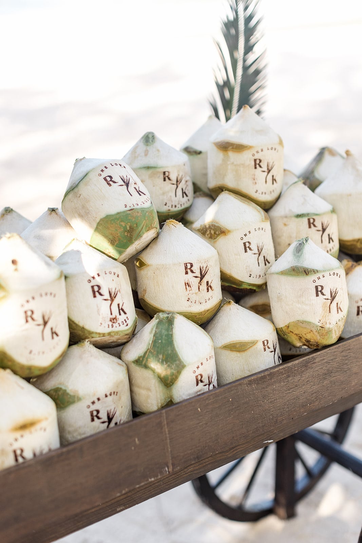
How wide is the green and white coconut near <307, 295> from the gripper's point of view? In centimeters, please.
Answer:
Something like 9.4 cm.
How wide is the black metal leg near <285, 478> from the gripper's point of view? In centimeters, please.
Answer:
Something like 3.3 cm.
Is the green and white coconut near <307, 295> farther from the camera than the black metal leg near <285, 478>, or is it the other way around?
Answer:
The more distant is the black metal leg.
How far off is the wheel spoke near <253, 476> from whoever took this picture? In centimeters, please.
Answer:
Roughly 140.6 cm.
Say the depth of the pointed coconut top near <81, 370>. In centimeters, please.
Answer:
It's about 85.8 cm away.
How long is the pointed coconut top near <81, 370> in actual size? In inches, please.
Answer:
Looks like 4.2 in.
